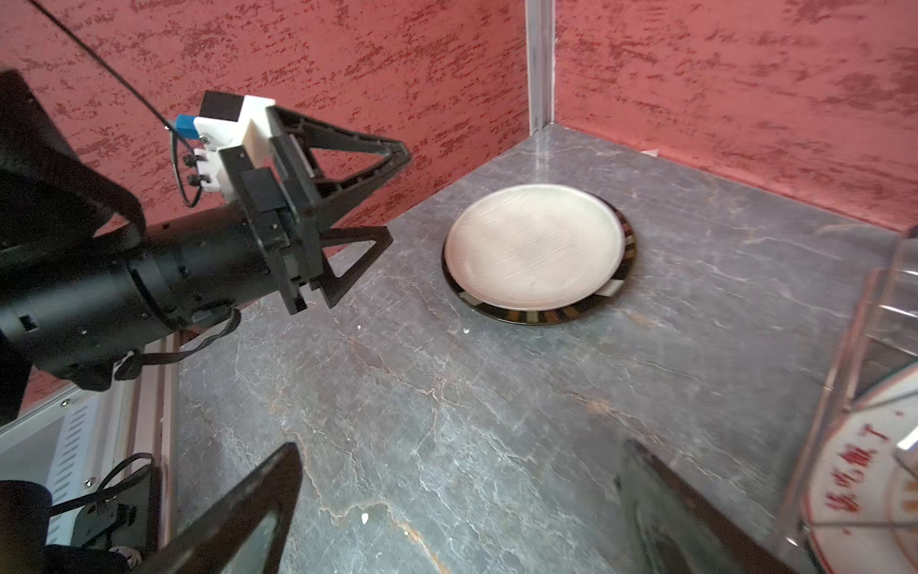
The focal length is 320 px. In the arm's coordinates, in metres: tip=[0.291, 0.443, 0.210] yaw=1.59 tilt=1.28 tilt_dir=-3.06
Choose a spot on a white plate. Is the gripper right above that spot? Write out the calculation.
White plate: pixel (533, 249)
Where the gripper would land: (512, 564)
Offset right in the picture ~ 0.067 m
Offset up in the picture ~ 0.272 m
Picture right, in the arm's axes = (cos(yaw), sin(yaw)) = (cos(1.59), sin(1.59)) = (-0.019, 1.000)
Picture up, in the arm's axes = (-sin(yaw), cos(yaw)) = (-1.000, -0.019)
Move = offset right * picture right + offset up * picture up = 0.067 * (-0.019, 1.000) + 0.272 * (-1.000, -0.019) = (-0.273, 0.062) m
Goal = tip + move = (0.291, 0.443) + (-0.273, 0.062) = (0.018, 0.505) m
Distance to move = sqrt((-0.273)**2 + 0.062**2) = 0.280 m
Lined up (within 0.02 m)? 0.280 >= 0.02, so no
